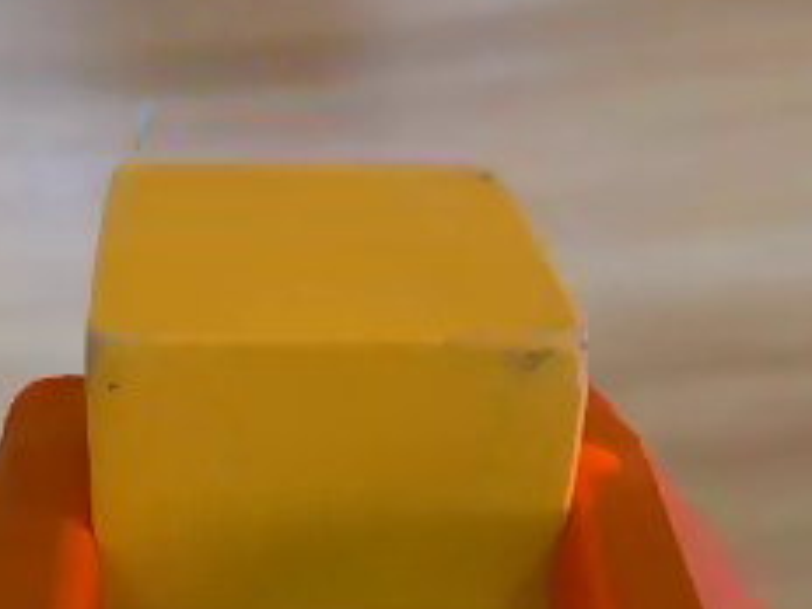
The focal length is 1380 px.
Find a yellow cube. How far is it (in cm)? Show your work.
Pixel: (334, 351)
Opposite edges: (91, 448), (574, 454)
Apparent size = √((574 - 91)² + (454 - 448)²) = 483 px
Actual size ≈ 4.0 cm
Distance = focal length · actual size / apparent size = 1380 · 4.0 / 483 = 11.4 cm
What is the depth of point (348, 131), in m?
0.209
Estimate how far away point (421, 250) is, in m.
0.124
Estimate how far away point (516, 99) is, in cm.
20.9
